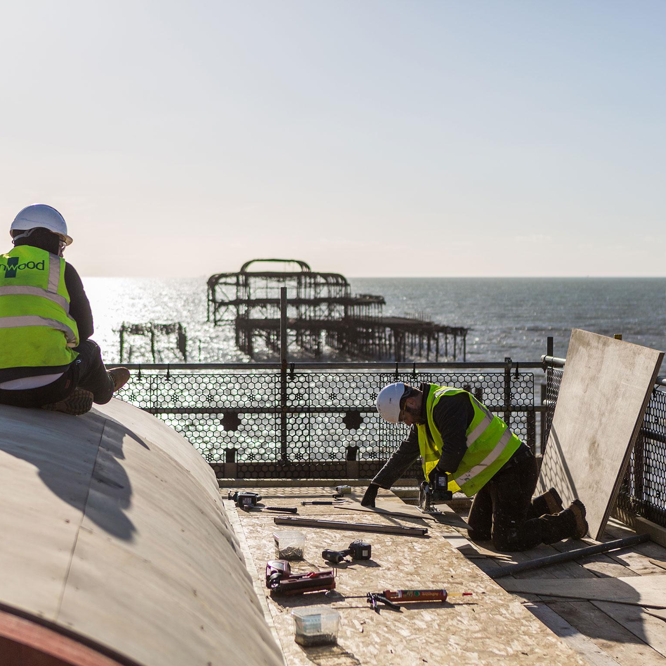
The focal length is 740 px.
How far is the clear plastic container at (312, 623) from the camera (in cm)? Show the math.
Edge pixels: (292, 617), (340, 617)
Physical size ≈ 26.5 cm
Size in the image = 340 − 292 = 48 px
Depth = focal length × physical size ÷ size in the image = 740 × 26.5 ÷ 48 = 408.5 cm
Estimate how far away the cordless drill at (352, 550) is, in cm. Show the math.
Edge pixels: (321, 555), (371, 549)
Physical size ≈ 37.9 cm
Size in the image = √((371 − 321)² + (555 − 549)²) = 50 px
Depth = focal length × physical size ÷ size in the image = 740 × 37.9 ÷ 50 = 560.9 cm
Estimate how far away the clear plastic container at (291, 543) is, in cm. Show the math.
Edge pixels: (274, 539), (305, 539)
Physical size ≈ 23.5 cm
Size in the image = 305 − 274 = 31 px
Depth = focal length × physical size ÷ size in the image = 740 × 23.5 ÷ 31 = 561.0 cm
